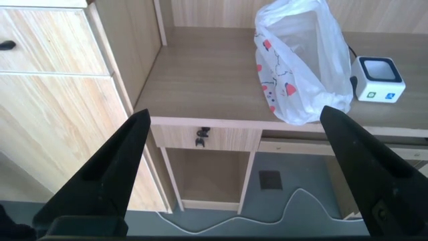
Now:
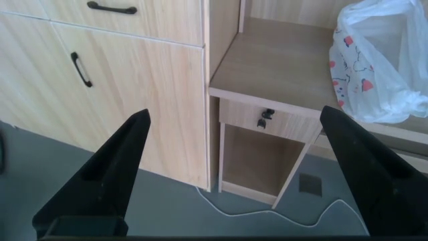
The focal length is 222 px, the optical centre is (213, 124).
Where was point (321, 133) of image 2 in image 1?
[262, 140]
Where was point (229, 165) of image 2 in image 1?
[186, 181]
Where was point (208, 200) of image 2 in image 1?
[172, 222]
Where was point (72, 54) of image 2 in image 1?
out of view
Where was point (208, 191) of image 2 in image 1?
[170, 212]
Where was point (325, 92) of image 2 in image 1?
[256, 99]
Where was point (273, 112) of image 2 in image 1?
[208, 129]
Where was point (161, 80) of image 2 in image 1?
[77, 116]
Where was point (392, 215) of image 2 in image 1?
on the gripper
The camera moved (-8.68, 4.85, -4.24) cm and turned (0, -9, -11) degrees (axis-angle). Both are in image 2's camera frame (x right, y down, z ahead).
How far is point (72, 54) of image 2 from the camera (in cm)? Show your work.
Match in image 1: out of view, so can't triangulate
Estimated depth: about 63.0 cm
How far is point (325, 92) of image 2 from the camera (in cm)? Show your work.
Match in image 1: (256, 99)
Lens distortion: small
With the camera's turn undone = (256, 99) rotated by (0, 9, 11) degrees = (298, 110)
Disparity in x = 298 - 325 = -27 px
Pixels from centre = 298 - 213 = 85 px
Depth = (focal length * move right - pixels from centre * move ahead) / disparity = (222 * (-8.68) - 85 * (-4.24)) / (-27) = (-1926.96 - (-360.4)) / (-27) = -1566.56 / (-27) = 58.0 cm
